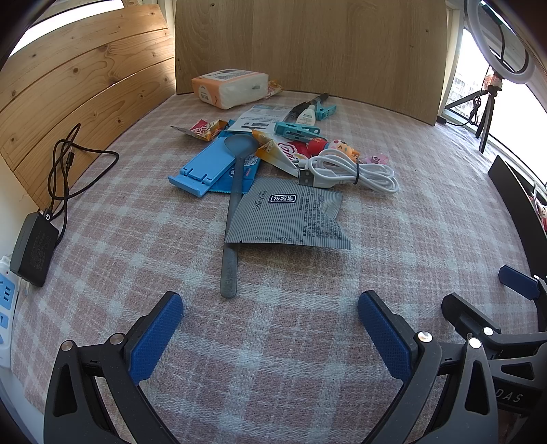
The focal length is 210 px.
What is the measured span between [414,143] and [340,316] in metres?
0.295

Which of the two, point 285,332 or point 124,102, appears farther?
point 124,102

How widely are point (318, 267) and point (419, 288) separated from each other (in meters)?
0.081

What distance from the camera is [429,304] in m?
0.115

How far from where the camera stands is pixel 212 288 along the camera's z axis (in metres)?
0.129

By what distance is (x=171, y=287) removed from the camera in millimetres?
128

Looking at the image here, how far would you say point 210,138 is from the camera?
228 millimetres

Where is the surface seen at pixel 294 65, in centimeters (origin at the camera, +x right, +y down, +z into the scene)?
(4.5, -30.9, 30.6)

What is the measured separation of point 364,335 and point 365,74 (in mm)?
413

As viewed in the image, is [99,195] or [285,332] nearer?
[285,332]

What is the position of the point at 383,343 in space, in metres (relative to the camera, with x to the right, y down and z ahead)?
(0.051, 0.052, 0.075)

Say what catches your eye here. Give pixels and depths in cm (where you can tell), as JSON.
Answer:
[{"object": "grey spoon", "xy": [231, 219]}, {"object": "white power strip", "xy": [5, 307]}, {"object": "grey striped packet", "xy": [291, 215]}, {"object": "black charger", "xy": [34, 253]}, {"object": "blue phone stand", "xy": [202, 167], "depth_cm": 18.2}, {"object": "coiled white USB cable", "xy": [352, 169]}]

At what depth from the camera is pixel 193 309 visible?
0.119m

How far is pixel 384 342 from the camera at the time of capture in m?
0.075

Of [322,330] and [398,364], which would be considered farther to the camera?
[322,330]

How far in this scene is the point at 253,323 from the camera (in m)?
0.115

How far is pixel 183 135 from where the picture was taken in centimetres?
25.1

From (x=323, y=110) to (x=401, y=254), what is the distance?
23.0cm
